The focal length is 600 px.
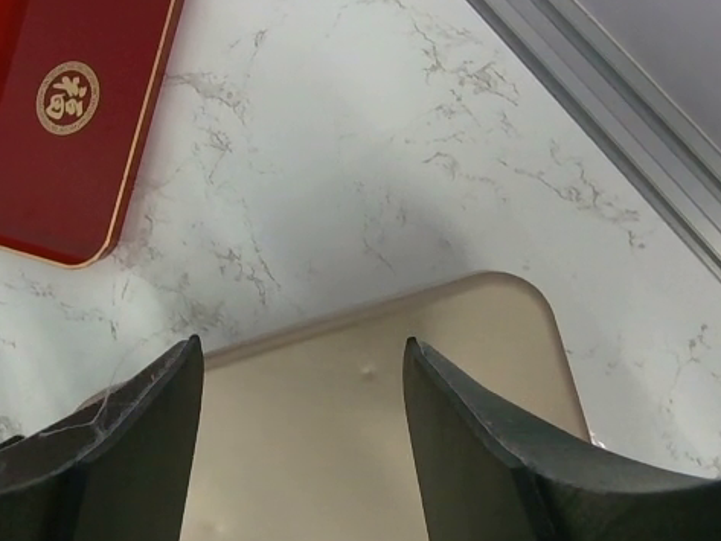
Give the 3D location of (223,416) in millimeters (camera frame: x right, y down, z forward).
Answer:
(-49, 52, 210)

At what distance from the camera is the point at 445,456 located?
109 mm

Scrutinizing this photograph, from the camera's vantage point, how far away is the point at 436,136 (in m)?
0.364

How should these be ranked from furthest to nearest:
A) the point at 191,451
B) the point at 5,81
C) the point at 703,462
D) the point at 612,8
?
the point at 5,81 > the point at 612,8 > the point at 703,462 > the point at 191,451

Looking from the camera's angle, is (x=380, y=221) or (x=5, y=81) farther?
(x=5, y=81)

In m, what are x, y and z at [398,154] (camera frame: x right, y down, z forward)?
(0.023, -0.071, 0.367)

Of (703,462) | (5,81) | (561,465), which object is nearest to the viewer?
(561,465)

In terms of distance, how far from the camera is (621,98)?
0.350m

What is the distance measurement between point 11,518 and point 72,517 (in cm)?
1.5

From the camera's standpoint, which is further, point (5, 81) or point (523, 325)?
point (5, 81)

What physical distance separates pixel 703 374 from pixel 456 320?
7.18 inches

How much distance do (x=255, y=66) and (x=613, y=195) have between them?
236 mm

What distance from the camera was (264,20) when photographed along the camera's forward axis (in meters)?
0.396

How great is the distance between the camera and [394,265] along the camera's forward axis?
1.184 feet

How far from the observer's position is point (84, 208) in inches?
16.05

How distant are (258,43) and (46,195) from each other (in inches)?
7.45

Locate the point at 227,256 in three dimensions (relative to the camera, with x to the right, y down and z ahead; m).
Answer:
(-0.087, -0.009, 0.384)

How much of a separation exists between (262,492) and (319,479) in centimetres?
2.1

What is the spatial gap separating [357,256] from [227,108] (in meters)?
0.136

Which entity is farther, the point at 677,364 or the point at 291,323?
the point at 291,323

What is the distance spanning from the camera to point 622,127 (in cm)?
34.7

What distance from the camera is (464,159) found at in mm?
359

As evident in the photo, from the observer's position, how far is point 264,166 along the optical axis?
385mm
